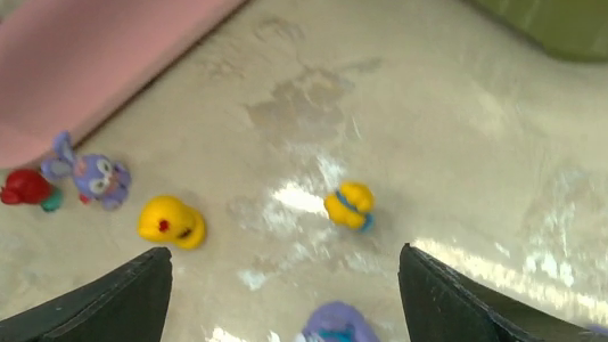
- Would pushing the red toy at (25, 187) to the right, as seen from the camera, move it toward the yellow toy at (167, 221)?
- yes
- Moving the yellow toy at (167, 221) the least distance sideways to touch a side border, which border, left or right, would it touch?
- left
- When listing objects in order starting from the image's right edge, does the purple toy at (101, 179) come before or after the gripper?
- after
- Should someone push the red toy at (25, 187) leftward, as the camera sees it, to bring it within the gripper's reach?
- no
